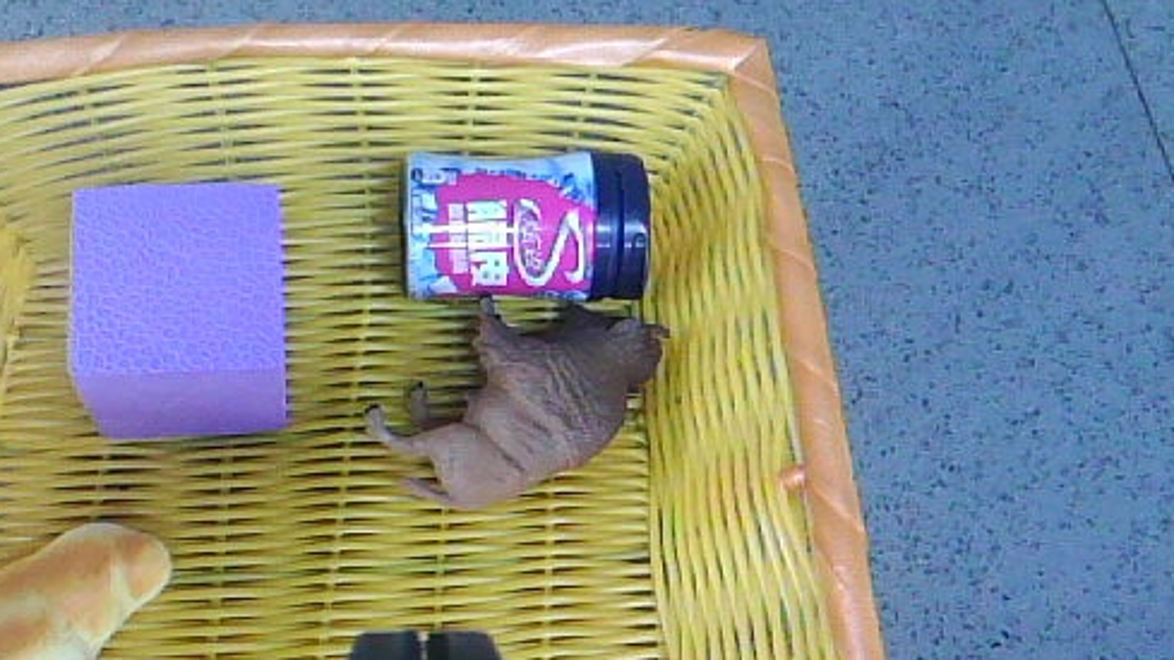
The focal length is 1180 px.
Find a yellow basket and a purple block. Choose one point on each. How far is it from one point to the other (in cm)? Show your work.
Yellow basket: at (673, 596), depth ≈ 36.2 cm
Purple block: at (176, 337), depth ≈ 33.7 cm
Difference across the image ≈ 16.6 cm
Depth difference = 36.2 - 33.7 = 2.5 cm
Straight-line distance = √(difference across the image² + depth difference²) = √(16.6² + 2.5²) = 16.8 cm
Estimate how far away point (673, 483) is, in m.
0.373
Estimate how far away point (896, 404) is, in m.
0.403
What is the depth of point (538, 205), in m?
0.373
